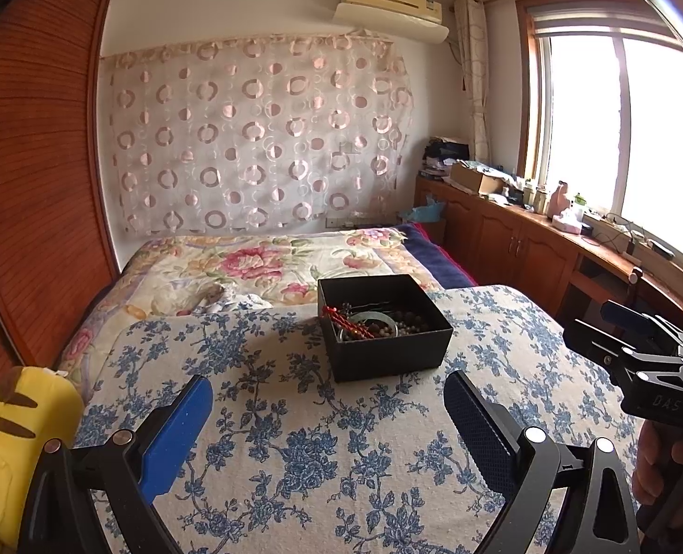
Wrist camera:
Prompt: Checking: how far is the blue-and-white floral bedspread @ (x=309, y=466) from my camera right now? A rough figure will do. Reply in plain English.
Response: Close to 0.2 m.

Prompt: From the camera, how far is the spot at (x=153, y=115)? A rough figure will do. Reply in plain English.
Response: Estimated at 1.5 m.

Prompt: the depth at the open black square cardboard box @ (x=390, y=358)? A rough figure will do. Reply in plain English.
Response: Around 0.3 m.

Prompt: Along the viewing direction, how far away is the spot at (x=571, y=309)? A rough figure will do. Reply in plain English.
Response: Maybe 1.2 m.

